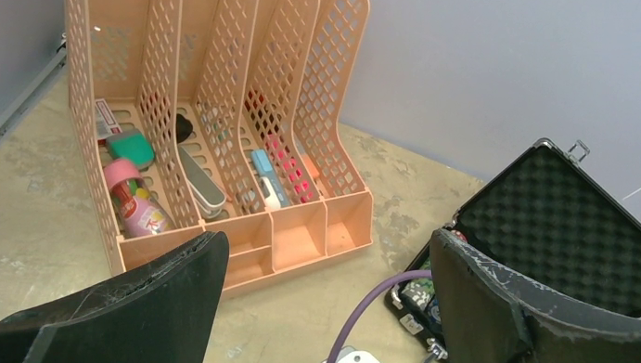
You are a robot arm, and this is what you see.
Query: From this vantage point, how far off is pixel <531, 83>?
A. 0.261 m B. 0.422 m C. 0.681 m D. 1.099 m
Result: C.
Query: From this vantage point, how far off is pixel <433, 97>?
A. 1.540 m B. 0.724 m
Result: B.
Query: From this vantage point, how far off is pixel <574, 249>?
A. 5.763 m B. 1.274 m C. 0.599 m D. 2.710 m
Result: C.
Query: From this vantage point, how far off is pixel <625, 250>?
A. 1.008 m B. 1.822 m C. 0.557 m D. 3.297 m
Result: C.
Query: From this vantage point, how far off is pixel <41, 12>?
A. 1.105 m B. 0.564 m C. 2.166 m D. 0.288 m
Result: B.
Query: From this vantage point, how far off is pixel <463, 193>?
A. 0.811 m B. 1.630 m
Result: A.
